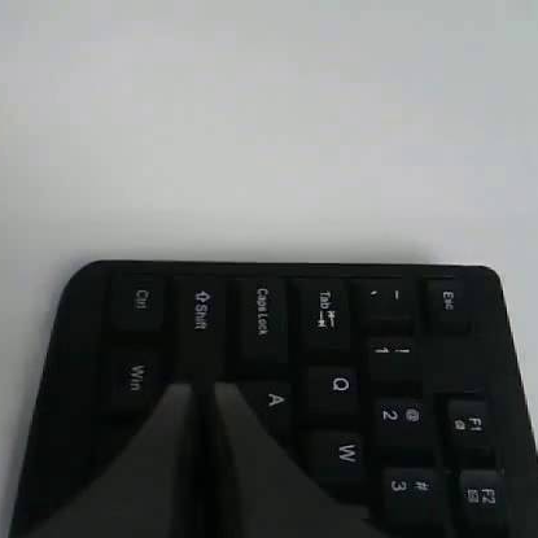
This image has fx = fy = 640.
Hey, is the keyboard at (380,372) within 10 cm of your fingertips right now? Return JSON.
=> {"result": true}
